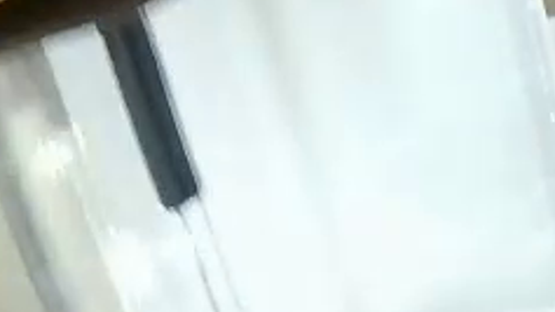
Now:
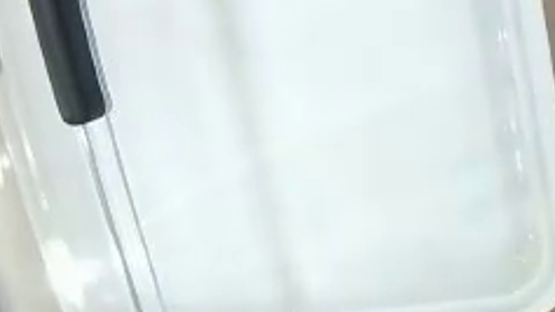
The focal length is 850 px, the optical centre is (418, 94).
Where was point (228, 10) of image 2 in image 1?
[284, 59]
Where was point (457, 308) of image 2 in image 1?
out of view
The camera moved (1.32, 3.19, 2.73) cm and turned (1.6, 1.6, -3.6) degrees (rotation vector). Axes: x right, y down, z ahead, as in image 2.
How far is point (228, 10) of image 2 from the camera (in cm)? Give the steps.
In image 1: (284, 59)
Lens distortion: small
Without the rotation = (284, 59) rotated by (-1.6, -1.6, 3.6) degrees = (261, 74)
Parallax in y = 74 − 10 = 64 px
Pixels from centre = 74 − 94 = -20 px
Depth = (focal length × move down − pixels from centre × move ahead) ÷ parallax = (850 × 3.19 − (-20) × 2.73) ÷ 64 = (2711.5 − (-54.6)) ÷ 64 = 2766.1 ÷ 64 = 43.2 cm
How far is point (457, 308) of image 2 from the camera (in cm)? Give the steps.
In image 1: out of view, so can't triangulate
Depth by eye ≈ 44.6 cm
